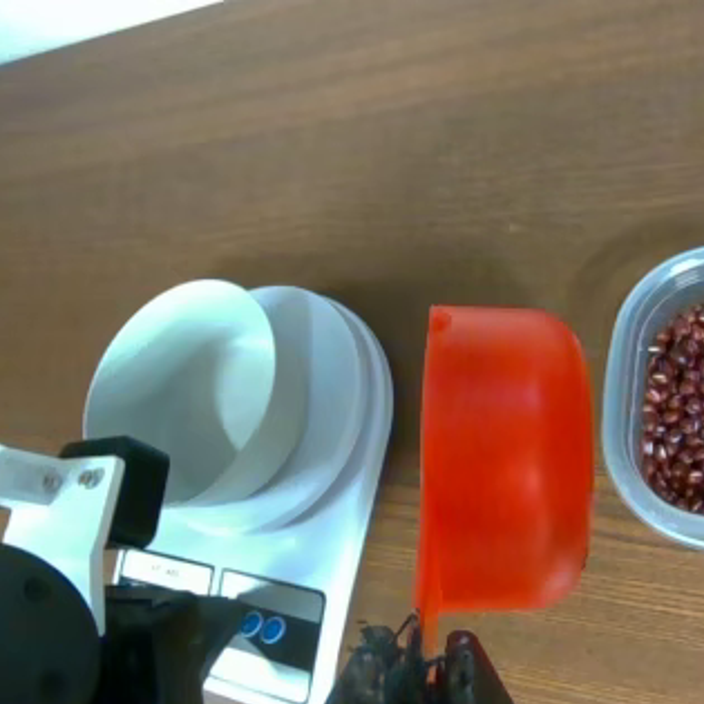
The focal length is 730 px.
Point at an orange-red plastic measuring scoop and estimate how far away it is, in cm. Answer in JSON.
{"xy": [506, 510], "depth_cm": 9.4}
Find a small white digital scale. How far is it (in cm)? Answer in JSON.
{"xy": [267, 548], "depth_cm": 38.0}
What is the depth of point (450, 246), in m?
0.428
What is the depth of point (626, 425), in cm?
27.8
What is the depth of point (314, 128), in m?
0.513
